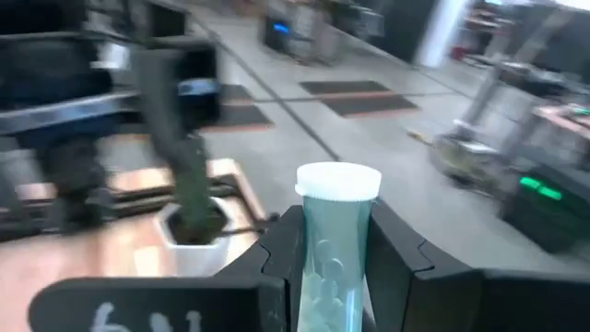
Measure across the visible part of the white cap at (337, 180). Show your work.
Physical size ~ 2.6 cm
Edge pixels: (298, 178), (378, 184)
Apparent size = sqrt((378 - 298)**2 + (184 - 178)**2) = 80 px
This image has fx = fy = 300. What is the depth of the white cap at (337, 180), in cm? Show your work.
Depth = focal length * physical size / apparent size = 300 * 2.6 / 80 = 9.8 cm
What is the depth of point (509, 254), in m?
2.167
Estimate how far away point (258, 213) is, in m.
0.791
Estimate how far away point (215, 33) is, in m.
5.163
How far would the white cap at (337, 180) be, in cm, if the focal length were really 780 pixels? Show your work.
Depth = focal length * physical size / apparent size = 780 * 2.6 / 80 = 25.4 cm
